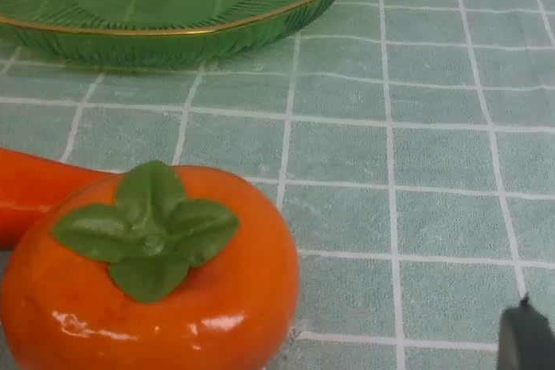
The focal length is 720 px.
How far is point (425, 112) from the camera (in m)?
0.356
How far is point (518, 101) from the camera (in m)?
0.366
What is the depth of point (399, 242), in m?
0.293
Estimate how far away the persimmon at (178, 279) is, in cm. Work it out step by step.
True span: about 8.8 cm
Edge pixels: (18, 365), (284, 223)
Span in pixels = sqrt((284 - 18)^2 + (365 - 223)^2) = 302 px
Depth = focal length * true span / span in pixels = 720 * 8.8 / 302 = 21.0 cm
